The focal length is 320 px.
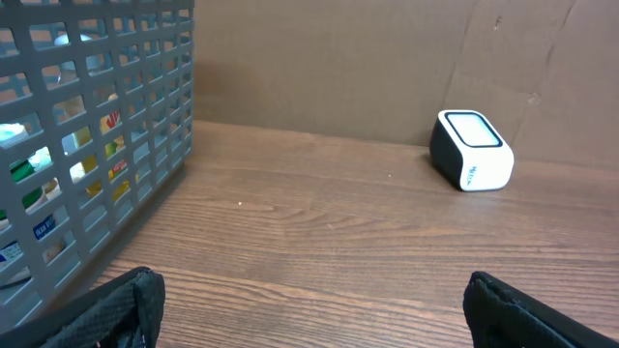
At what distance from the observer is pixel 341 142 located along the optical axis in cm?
59.8

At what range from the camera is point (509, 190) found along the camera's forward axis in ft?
1.596

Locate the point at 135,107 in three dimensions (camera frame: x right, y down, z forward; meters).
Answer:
(-0.158, -0.061, 0.282)

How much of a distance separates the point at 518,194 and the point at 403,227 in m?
0.226

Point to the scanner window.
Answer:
[473, 130]

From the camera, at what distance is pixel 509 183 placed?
0.508 metres

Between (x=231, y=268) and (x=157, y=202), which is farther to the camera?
(x=157, y=202)

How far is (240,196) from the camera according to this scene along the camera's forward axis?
422 millimetres

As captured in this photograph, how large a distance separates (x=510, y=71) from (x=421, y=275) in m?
0.417

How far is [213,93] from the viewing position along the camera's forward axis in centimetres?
63.3

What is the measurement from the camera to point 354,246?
35.5 cm

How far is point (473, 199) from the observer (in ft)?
1.499

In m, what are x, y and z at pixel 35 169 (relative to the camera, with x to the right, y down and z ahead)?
(-0.173, -0.003, 0.195)

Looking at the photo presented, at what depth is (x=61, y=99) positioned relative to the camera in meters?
0.192

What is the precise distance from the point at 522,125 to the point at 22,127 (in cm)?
68.7

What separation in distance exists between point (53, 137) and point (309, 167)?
35.0cm

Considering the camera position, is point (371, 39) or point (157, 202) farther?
point (371, 39)

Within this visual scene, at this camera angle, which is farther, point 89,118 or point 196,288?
point 196,288
